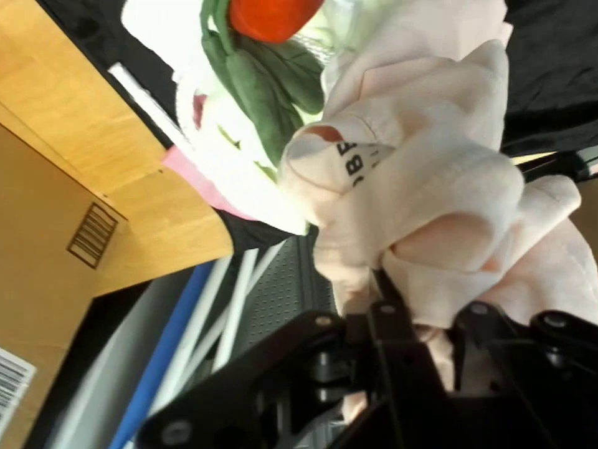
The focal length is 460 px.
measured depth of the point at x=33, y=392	0.419 m
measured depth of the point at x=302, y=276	1.173 m
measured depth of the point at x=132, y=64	0.431 m
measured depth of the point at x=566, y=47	0.380 m
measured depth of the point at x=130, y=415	1.225 m
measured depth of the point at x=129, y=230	0.600 m
